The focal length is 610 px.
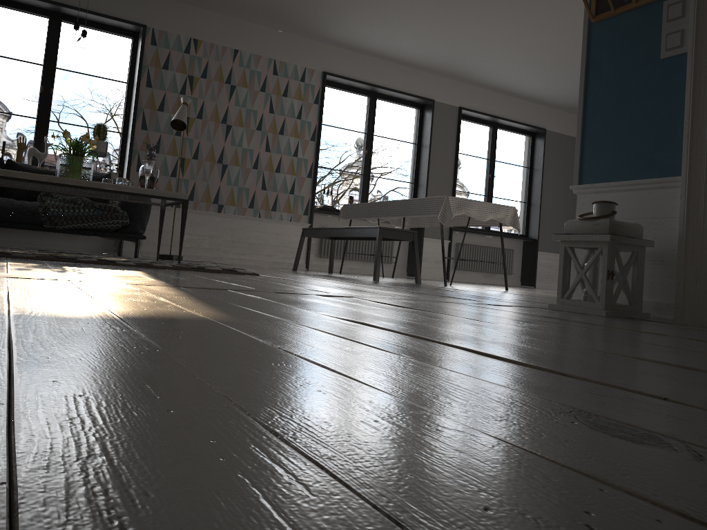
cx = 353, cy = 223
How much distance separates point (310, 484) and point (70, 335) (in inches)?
21.8

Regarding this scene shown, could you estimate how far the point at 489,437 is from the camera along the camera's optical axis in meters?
0.45

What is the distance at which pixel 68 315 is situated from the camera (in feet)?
3.15

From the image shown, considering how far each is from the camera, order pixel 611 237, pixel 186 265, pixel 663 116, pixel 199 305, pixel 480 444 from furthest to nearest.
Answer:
pixel 186 265, pixel 663 116, pixel 611 237, pixel 199 305, pixel 480 444

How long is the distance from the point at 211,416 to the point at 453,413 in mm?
204

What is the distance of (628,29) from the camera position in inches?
112

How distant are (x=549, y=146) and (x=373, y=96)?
11.0ft

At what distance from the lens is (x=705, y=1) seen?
8.15 ft

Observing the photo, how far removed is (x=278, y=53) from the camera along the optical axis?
7774 mm

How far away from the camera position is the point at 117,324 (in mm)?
903

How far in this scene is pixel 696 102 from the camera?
2469 millimetres

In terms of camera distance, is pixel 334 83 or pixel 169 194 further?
pixel 334 83

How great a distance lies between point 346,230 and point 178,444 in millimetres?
5224

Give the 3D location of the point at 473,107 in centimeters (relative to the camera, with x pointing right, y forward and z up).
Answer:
(185, 936, 178)

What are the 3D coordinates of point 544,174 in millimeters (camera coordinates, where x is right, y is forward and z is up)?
(3151, 10082, 810)

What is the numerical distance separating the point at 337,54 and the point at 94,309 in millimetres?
7523

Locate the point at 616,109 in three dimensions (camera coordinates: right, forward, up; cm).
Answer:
(123, 284, 53)

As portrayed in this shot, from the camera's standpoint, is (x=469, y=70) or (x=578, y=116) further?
(x=469, y=70)

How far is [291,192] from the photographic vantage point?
783cm

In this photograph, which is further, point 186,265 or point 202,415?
point 186,265

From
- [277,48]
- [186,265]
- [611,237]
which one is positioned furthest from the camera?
[277,48]

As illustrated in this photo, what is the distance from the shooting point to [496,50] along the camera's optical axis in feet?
25.6

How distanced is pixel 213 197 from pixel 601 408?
7.02 meters
